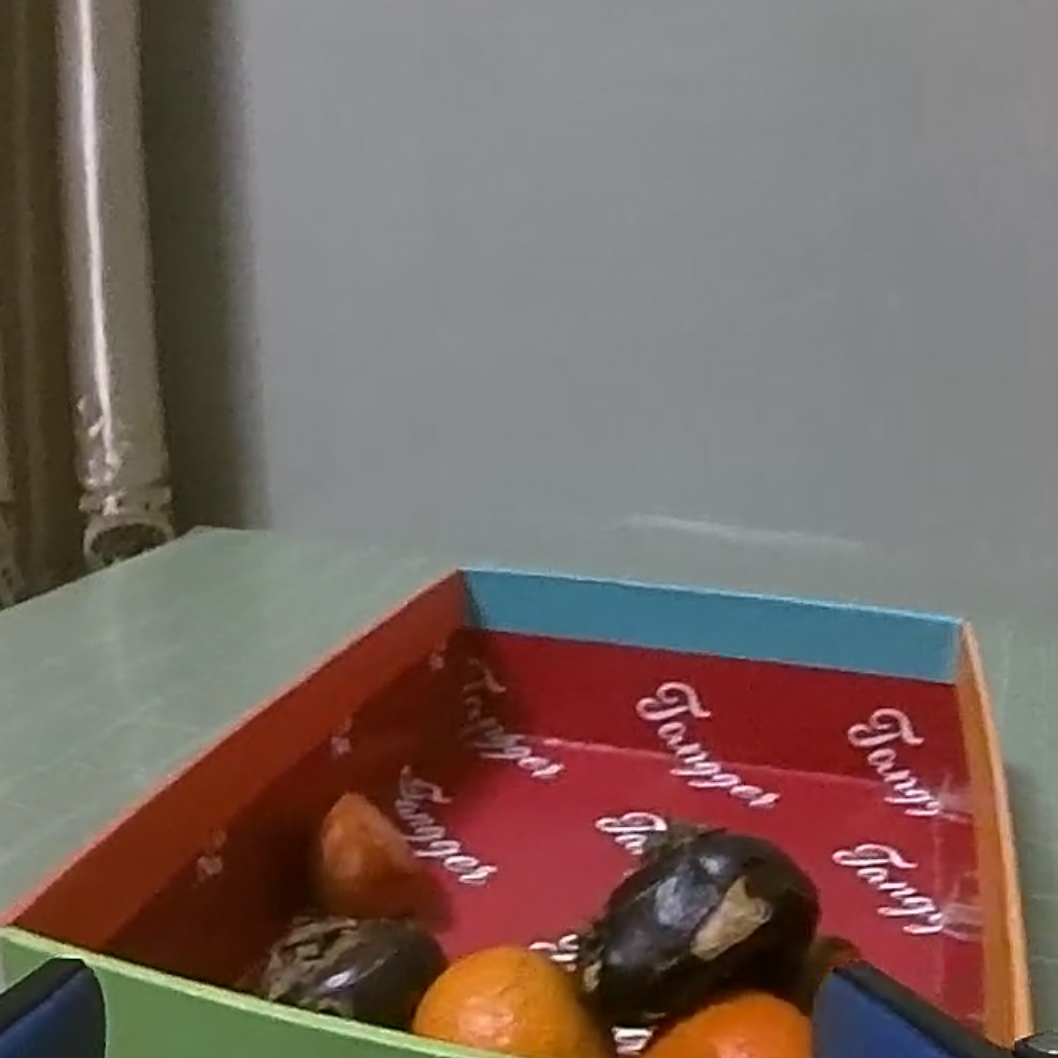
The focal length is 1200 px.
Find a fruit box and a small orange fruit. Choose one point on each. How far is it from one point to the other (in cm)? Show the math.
Fruit box: at (529, 718), depth ~ 40.1 cm
Small orange fruit: at (512, 1001), depth ~ 20.8 cm
Offset across the image ~ 4.7 cm
Depth offset = 40.1 - 20.8 = 19.3 cm
Total distance = sqrt(offset across the image**2 + depth offset**2) = sqrt(4.7**2 + 19.3**2) = 19.9 cm
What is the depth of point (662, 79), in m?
0.573
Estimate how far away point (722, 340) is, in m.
0.604
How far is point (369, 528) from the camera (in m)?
0.744
